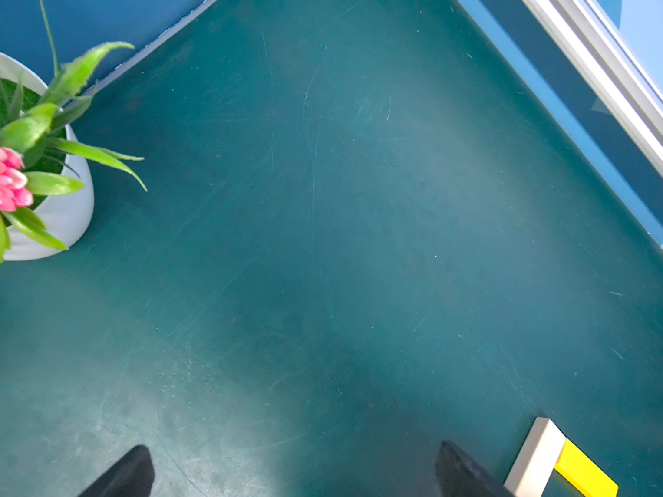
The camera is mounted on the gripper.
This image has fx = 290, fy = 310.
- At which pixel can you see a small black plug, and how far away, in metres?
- no small black plug visible
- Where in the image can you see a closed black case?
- not in the image
